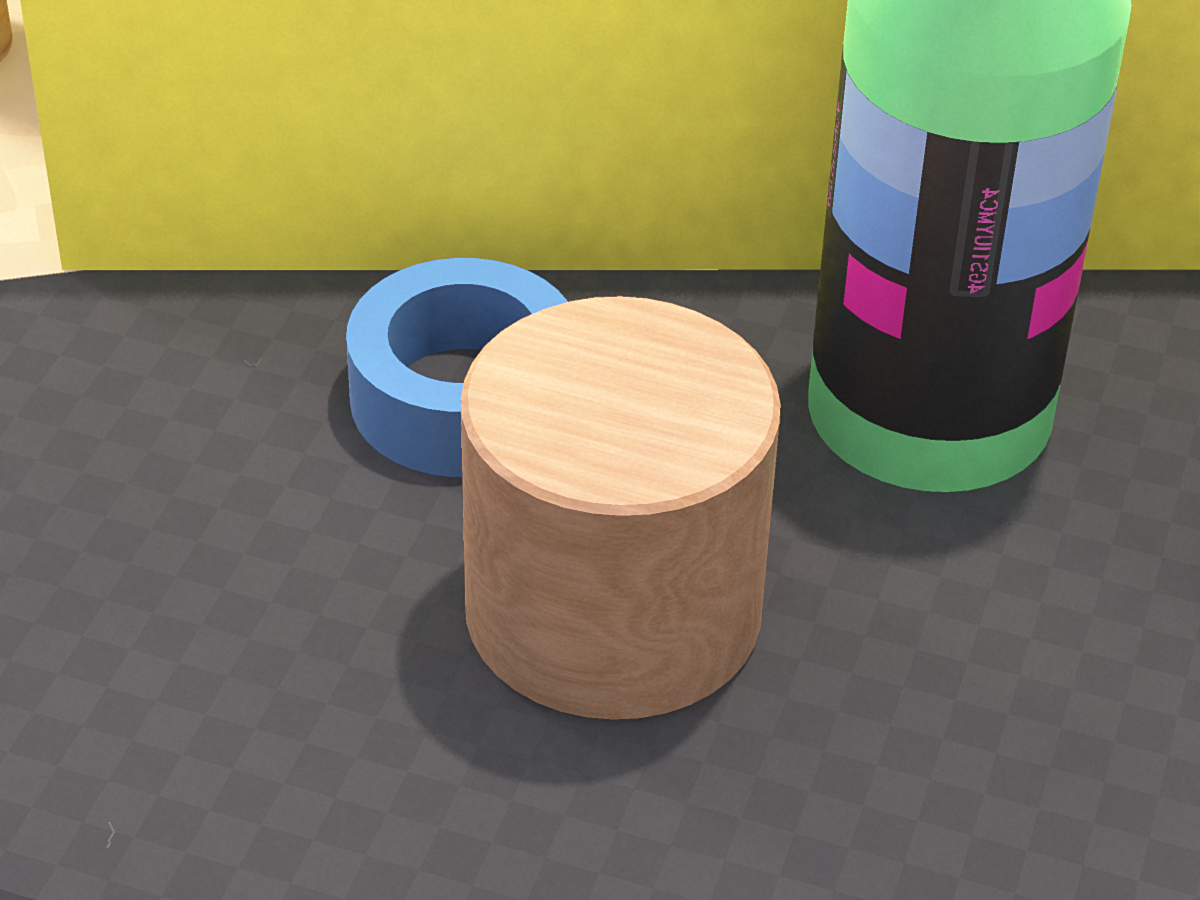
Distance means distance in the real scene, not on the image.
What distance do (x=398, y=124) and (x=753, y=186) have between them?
0.08 m

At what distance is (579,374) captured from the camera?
19.90 inches

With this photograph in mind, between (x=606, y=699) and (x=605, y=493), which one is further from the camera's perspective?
(x=606, y=699)

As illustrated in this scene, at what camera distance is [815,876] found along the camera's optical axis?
0.49 meters

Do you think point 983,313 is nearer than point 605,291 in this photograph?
Yes

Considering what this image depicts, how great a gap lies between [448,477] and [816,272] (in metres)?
0.11

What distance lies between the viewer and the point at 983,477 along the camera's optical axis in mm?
568

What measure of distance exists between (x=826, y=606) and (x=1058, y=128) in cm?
10.8

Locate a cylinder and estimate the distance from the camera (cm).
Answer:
[617,505], 48.1 cm

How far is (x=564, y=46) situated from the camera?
22.62 inches

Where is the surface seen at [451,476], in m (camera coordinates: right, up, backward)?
(-0.031, -0.006, -0.569)

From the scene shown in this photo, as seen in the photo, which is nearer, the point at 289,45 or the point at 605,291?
the point at 289,45

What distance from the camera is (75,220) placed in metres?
0.60

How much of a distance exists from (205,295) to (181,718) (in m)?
0.12

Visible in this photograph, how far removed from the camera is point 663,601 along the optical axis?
49.8cm

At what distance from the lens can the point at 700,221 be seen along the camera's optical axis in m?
0.61

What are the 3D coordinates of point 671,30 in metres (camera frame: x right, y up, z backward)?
(0.015, 0.089, -0.572)

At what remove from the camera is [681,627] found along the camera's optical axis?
0.51m
